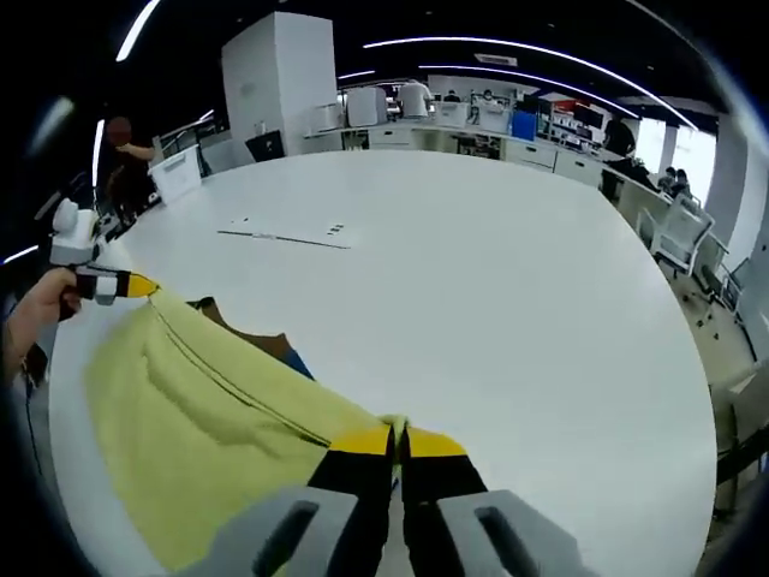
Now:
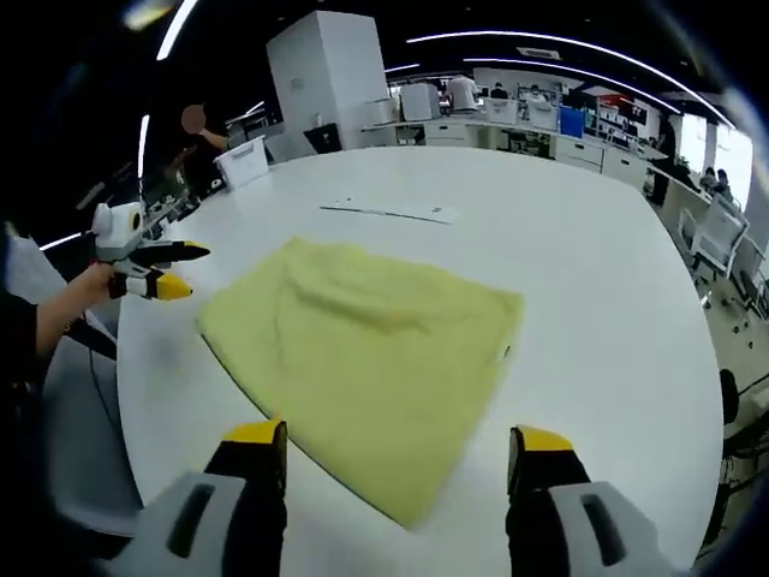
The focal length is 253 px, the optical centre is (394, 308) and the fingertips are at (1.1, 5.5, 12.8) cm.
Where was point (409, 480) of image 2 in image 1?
out of view
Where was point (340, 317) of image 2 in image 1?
[181, 410]
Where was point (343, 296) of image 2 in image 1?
[184, 385]
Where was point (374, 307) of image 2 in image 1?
[209, 407]
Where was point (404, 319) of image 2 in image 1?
[236, 426]
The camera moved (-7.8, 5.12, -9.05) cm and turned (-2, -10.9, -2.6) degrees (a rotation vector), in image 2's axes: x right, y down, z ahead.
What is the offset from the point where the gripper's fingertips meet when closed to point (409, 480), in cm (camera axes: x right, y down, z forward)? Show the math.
Same point in image 1: out of view, so can't triangulate
Estimated depth ≈ 13.9 cm
Right of the camera ≈ 1.0 cm
Down from the camera ≈ 11.3 cm
Offset = (right, down, depth) − fingertips = (1.0, 11.3, 13.9) − (1.1, 5.5, 12.8) = (-0.1, 5.8, 1.1) cm
Is that point where the fingertips would close? no
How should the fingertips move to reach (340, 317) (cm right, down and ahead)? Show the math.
Same point in image 1: (181, 410)
Lens distortion: too large to triangulate
Estimated depth ≈ 24.4 cm
Right of the camera = (x − centre x) × depth ÷ focal length = (340 − 394) × 24.4 ÷ 253 = -5.2 cm
Down from the camera = (y − centre y) × depth ÷ focal length = (317 − 308) × 24.4 ÷ 253 = 0.9 cm
Offset = (right, down, depth) − fingertips = (-5.2, 0.9, 24.4) − (1.1, 5.5, 12.8) = (-6.3, -4.6, 11.6) cm
Is that point where the fingertips would close? no
